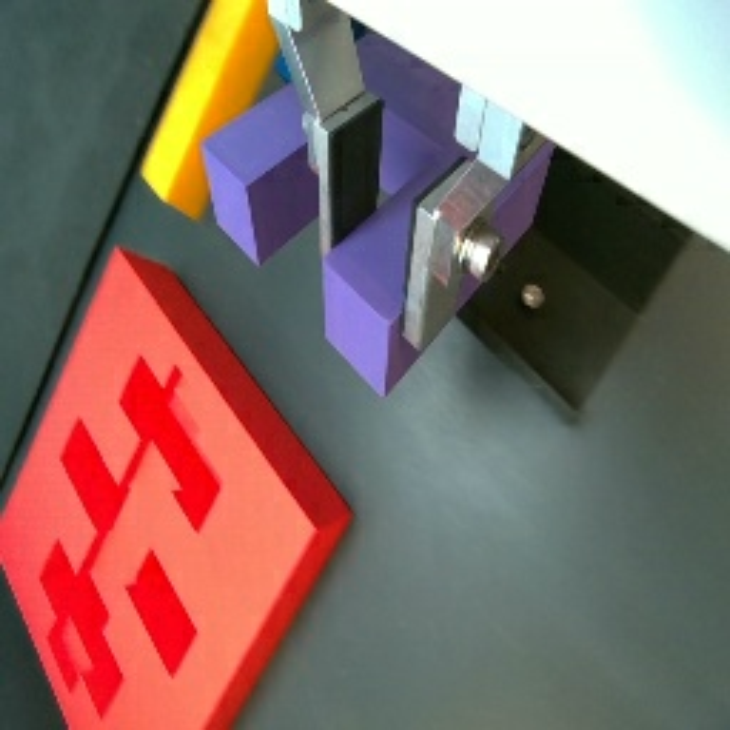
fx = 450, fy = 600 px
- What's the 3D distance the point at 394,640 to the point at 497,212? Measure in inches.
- Around 8.3in.
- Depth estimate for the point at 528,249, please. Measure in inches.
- Maybe 10.2in.
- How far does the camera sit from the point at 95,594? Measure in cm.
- The camera is 35.5cm from the point at 95,594.
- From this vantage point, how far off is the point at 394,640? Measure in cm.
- The camera is 28.4cm from the point at 394,640.
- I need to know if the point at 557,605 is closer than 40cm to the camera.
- yes
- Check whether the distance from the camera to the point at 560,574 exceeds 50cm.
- no
